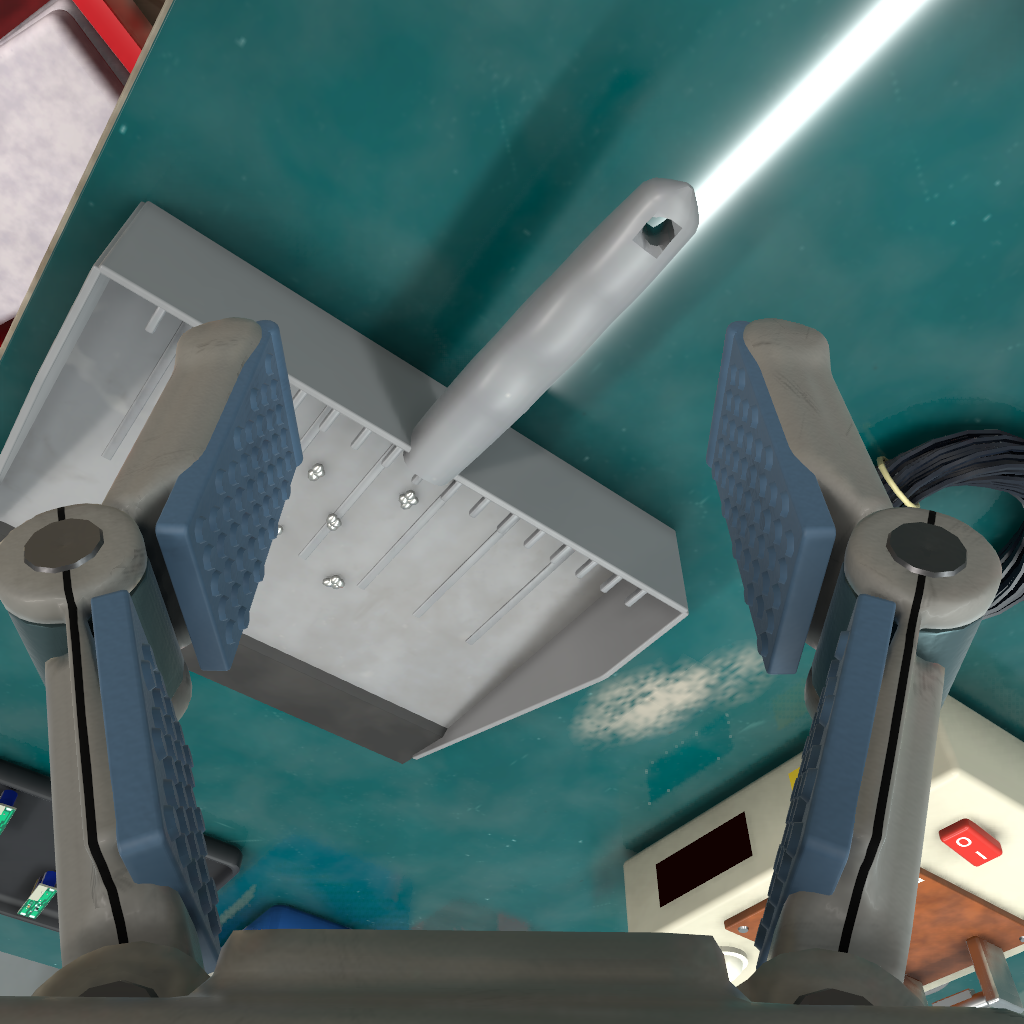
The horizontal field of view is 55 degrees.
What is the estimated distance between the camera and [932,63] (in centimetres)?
29.6

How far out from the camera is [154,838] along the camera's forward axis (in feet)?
0.252

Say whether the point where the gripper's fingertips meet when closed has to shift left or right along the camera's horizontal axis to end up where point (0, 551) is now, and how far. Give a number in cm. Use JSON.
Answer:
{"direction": "left", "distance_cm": 5.1}

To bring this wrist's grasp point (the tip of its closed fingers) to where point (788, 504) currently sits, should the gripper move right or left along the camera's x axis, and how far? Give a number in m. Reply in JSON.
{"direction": "right", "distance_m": 0.032}

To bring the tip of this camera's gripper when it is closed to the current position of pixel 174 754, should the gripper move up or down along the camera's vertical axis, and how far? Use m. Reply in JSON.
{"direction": "down", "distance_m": 0.034}

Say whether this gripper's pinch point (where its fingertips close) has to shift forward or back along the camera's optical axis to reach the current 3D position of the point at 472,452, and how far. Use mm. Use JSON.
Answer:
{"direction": "forward", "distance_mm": 194}

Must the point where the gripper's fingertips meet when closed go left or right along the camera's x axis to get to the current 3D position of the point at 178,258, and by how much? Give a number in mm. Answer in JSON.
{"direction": "left", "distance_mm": 107}

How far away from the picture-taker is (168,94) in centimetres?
30.6

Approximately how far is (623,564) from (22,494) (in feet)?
0.824

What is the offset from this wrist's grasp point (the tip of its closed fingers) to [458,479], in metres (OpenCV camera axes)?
(-0.017, -0.001, 0.207)

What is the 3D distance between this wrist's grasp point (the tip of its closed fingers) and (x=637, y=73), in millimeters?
209

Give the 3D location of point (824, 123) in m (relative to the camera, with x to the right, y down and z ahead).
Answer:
(0.099, -0.123, 0.308)

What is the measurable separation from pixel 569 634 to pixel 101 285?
24.4 centimetres

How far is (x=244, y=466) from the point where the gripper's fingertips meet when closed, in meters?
0.035

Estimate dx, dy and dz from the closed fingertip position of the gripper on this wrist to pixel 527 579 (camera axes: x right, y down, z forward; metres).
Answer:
(0.008, 0.041, 0.301)

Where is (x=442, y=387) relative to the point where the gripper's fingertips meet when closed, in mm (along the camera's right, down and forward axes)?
(-25, -37, 236)

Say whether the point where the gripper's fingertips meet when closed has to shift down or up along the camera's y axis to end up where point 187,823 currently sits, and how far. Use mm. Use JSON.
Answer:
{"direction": "down", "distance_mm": 39}

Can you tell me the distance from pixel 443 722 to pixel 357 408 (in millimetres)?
226

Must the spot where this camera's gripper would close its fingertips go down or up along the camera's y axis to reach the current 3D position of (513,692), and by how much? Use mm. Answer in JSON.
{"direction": "down", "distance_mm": 97}

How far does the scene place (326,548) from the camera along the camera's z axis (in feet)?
1.398
